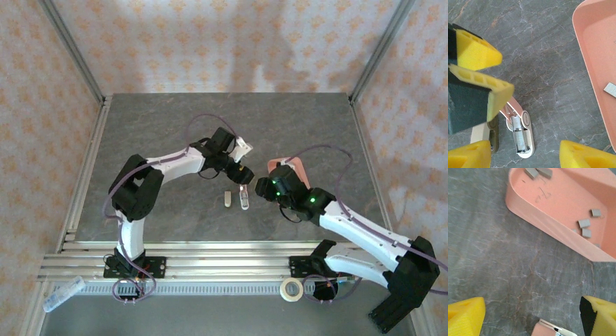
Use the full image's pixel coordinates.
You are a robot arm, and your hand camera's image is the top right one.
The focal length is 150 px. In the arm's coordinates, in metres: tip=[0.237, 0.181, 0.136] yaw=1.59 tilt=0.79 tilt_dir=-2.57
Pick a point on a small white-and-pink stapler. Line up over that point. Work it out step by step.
Small white-and-pink stapler: pixel (524, 135)
Going straight down, the gripper lands at: (569, 133)
Error right in the picture ≈ -0.058 m
Error up in the picture ≈ -0.004 m
Picture right, in the arm's axes = (cos(yaw), sin(yaw)) = (cos(1.59), sin(1.59)) = (-0.019, 1.000)
Picture up, in the arm's axes = (-sin(yaw), cos(yaw)) = (-1.000, -0.019)
Move = error right × picture right + error up × picture up = -0.058 × (-0.019, 1.000) + (-0.004) × (-1.000, -0.019) = (0.005, -0.058) m
Target = tip + move = (0.237, 0.181) + (0.005, -0.058) = (0.242, 0.123) m
Length of the move = √(0.005² + (-0.058)²) = 0.058 m
Lined up before moving (within 0.02 m)? 0.058 ≥ 0.02, so no
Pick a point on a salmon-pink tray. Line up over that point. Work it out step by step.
Salmon-pink tray: pixel (592, 57)
Going straight down, the gripper lands at: (569, 133)
Error right in the picture ≈ 0.038 m
Error up in the picture ≈ 0.098 m
Picture right, in the arm's axes = (cos(yaw), sin(yaw)) = (cos(1.59), sin(1.59)) = (-0.019, 1.000)
Picture up, in the arm's axes = (-sin(yaw), cos(yaw)) = (-1.000, -0.019)
Move = error right × picture right + error up × picture up = 0.038 × (-0.019, 1.000) + 0.098 × (-1.000, -0.019) = (-0.099, 0.036) m
Target = tip + move = (0.237, 0.181) + (-0.099, 0.036) = (0.138, 0.217) m
Length of the move = √((-0.099)² + 0.036²) = 0.105 m
Lined up before moving (within 0.02 m)? 0.105 ≥ 0.02, so no
